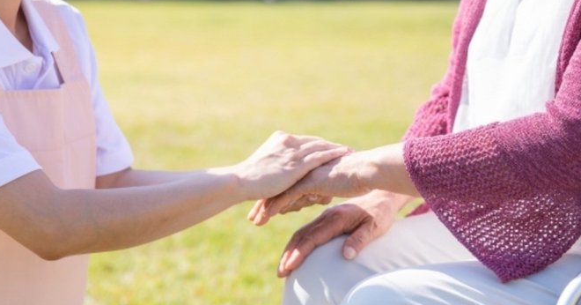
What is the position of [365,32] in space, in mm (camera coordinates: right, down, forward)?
(1711, -2731, 24906)

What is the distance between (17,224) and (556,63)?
126 cm

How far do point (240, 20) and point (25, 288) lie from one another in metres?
26.9

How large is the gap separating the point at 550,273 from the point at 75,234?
1.06m

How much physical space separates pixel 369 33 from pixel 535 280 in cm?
2241

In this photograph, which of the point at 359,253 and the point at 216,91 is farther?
the point at 216,91

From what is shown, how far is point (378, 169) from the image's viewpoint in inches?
99.9

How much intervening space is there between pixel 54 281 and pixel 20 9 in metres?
0.71

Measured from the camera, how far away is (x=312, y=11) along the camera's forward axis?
35.2 metres

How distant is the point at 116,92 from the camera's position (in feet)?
43.4

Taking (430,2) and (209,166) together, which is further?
(430,2)

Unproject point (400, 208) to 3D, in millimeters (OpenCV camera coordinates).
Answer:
(308, 157, 3082)

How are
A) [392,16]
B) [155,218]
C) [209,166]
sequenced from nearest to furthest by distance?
[155,218]
[209,166]
[392,16]

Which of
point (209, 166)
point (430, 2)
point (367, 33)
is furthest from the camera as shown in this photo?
point (430, 2)

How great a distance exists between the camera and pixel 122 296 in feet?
16.5

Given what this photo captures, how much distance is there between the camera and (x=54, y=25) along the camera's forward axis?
2.95 m

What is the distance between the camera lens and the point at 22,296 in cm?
274

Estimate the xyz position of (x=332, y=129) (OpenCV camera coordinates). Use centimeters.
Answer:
(38, -21, 992)

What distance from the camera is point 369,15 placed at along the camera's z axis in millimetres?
31755

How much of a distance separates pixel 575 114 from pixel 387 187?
47 cm

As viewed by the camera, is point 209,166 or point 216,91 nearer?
point 209,166

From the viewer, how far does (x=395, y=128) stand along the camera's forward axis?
9935 millimetres

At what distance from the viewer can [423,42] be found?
21.2 m
